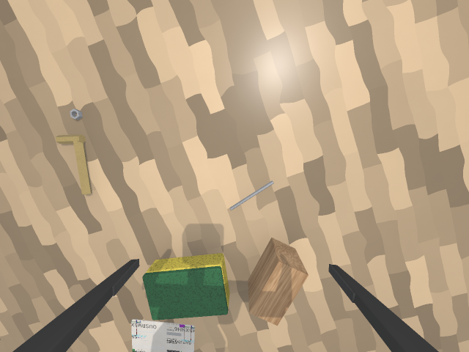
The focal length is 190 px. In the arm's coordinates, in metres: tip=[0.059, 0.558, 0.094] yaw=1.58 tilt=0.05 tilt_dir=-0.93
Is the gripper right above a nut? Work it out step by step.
Nut: pixel (74, 112)
Going straight down, the gripper lands at: (238, 205)
Gap right in the image: about -0.185 m
Gap up in the image: about 0.101 m
Image right, in the arm's axes = (cos(yaw), sin(yaw)) = (cos(1.58), sin(1.58)) = (-0.009, 1.000)
Image up, in the arm's axes = (-sin(yaw), cos(yaw)) = (-1.000, -0.009)
Move = gap right * image right + gap up * image up = -0.185 * (-0.009, 1.000) + 0.101 * (-1.000, -0.009) = (-0.099, -0.186) m
New position = tip + move = (0.059, 0.558) + (-0.099, -0.186) = (-0.040, 0.372) m
Length of the move = sqrt((-0.099)^2 + (-0.186)^2) = 0.211 m
Lined up (within 0.02 m)? 0.211 >= 0.02, so no
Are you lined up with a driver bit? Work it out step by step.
Driver bit: pixel (251, 195)
Going straight down, the gripper lands at: (238, 205)
Gap right in the image: about 0.015 m
Gap up in the image: about 0.013 m
Image right, in the arm's axes = (cos(yaw), sin(yaw)) = (cos(1.58), sin(1.58)) = (-0.009, 1.000)
Image up, in the arm's axes = (-sin(yaw), cos(yaw)) = (-1.000, -0.009)
Move = gap right * image right + gap up * image up = 0.015 * (-0.009, 1.000) + 0.013 * (-1.000, -0.009) = (-0.013, 0.015) m
New position = tip + move = (0.059, 0.558) + (-0.013, 0.015) = (0.046, 0.573) m
Length of the move = sqrt((-0.013)^2 + 0.015^2) = 0.01985 m
Lined up (within 0.02 m)? 0.01985 < 0.02, so yes
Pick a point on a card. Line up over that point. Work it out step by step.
Card: pixel (162, 336)
Going straight down, the gripper lands at: (238, 205)
Gap right in the image: about -0.098 m
Gap up in the image: about -0.189 m
Image right, in the arm's axes = (cos(yaw), sin(yaw)) = (cos(1.58), sin(1.58)) = (-0.009, 1.000)
Image up, in the arm's axes = (-sin(yaw), cos(yaw)) = (-1.000, -0.009)
Move = gap right * image right + gap up * image up = -0.098 * (-0.009, 1.000) + (-0.189) * (-1.000, -0.009) = (0.190, -0.096) m
New position = tip + move = (0.059, 0.558) + (0.190, -0.096) = (0.249, 0.462) m
Length of the move = sqrt(0.190^2 + (-0.096)^2) = 0.213 m
Lined up before the move (within 0.02 m)? 0.213 >= 0.02, so no
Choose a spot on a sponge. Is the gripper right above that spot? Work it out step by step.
Sponge: pixel (187, 287)
Going straight down, the gripper lands at: (238, 205)
Gap right in the image: about -0.052 m
Gap up in the image: about -0.085 m
Image right, in the arm's axes = (cos(yaw), sin(yaw)) = (cos(1.58), sin(1.58)) = (-0.009, 1.000)
Image up, in the arm's axes = (-sin(yaw), cos(yaw)) = (-1.000, -0.009)
Move = gap right * image right + gap up * image up = -0.052 * (-0.009, 1.000) + (-0.085) * (-1.000, -0.009) = (0.085, -0.051) m
New position = tip + move = (0.059, 0.558) + (0.085, -0.051) = (0.144, 0.507) m
Length of the move = sqrt(0.085^2 + (-0.051)^2) = 0.099 m
Lined up (within 0.02 m)? 0.099 >= 0.02, so no
